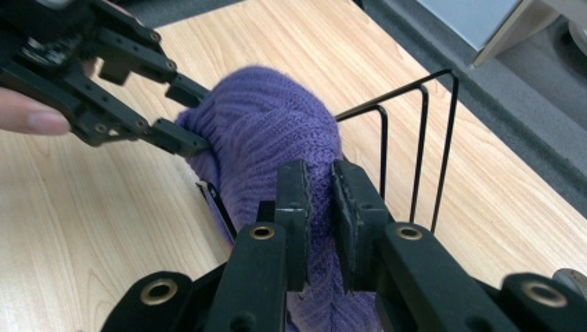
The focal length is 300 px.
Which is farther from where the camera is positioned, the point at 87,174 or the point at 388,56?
the point at 388,56

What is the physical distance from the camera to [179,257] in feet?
0.926

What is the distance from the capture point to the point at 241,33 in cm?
42.9

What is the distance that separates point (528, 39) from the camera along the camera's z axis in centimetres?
141.3

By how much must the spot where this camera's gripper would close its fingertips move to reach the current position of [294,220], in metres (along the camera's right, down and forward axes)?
(-0.009, 0.008, -0.035)

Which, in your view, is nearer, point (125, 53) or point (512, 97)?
point (125, 53)

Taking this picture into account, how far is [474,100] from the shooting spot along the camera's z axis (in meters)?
1.213

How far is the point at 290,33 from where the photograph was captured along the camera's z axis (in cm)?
43.6

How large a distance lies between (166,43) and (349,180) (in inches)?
16.05

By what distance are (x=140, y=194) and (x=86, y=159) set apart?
75 millimetres

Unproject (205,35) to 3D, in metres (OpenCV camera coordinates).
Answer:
(-0.123, -0.184, 0.422)

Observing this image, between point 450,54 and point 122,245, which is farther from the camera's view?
point 450,54

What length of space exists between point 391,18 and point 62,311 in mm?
1591

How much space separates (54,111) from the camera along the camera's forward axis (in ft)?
0.531

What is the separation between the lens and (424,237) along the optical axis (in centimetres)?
6.8

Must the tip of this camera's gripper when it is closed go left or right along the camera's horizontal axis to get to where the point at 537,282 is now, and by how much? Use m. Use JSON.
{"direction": "right", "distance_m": 0.037}

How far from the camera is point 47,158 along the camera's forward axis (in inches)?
12.48

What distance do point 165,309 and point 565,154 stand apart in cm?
149.4

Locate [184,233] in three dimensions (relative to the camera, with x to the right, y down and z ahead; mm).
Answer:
(-106, 66, 293)

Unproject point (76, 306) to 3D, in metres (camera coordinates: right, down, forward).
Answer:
(-0.186, 0.121, 0.257)

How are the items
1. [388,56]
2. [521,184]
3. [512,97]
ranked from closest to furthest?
[521,184]
[388,56]
[512,97]

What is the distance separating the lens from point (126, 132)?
185 millimetres

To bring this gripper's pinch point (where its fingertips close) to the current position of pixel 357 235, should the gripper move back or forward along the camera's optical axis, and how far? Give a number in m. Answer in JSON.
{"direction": "back", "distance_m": 0.036}

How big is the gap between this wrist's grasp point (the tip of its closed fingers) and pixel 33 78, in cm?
15.9

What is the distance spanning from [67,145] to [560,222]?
0.552m

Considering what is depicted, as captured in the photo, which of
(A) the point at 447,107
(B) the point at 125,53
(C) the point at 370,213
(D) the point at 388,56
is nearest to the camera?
(C) the point at 370,213

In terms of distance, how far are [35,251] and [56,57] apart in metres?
0.211
